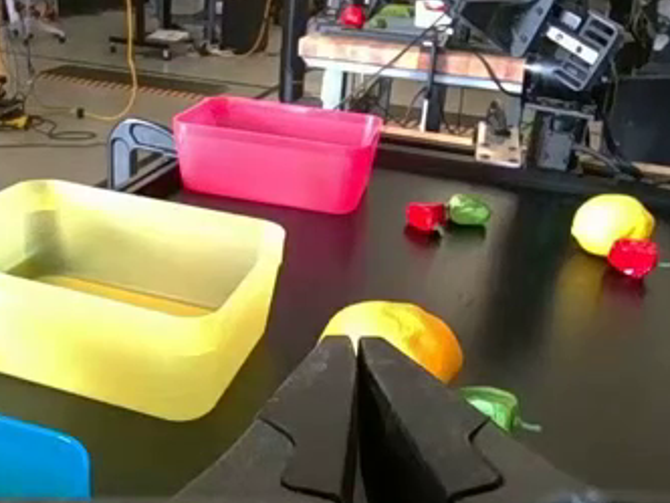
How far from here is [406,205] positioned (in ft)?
2.128

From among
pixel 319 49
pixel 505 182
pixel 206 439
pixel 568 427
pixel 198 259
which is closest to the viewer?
pixel 206 439

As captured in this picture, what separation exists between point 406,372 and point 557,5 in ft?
1.757

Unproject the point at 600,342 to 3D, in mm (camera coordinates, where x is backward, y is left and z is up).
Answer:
(-446, -177, -61)

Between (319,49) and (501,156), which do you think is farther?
(319,49)

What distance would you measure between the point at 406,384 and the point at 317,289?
1.274ft

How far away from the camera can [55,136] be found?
11.273 feet

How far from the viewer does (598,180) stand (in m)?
0.720

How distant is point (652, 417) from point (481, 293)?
150mm

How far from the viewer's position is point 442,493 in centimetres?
6.4

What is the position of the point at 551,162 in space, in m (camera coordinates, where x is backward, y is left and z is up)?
(-0.729, -0.236, 0.097)

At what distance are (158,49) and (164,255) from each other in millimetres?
4769

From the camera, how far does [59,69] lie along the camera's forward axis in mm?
4482

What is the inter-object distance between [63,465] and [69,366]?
0.119m

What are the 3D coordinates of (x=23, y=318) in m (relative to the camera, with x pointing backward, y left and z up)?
(-0.316, 0.155, -0.033)

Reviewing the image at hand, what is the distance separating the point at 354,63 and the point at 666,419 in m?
1.538

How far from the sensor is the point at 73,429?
1.024 feet

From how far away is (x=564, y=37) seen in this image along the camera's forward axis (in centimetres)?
54.5

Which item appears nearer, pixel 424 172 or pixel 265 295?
pixel 265 295

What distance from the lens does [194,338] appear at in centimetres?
29.6

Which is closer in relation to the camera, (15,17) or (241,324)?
(241,324)

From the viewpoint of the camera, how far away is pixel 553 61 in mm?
561

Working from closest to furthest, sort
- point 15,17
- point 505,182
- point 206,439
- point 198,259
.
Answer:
point 206,439
point 198,259
point 505,182
point 15,17
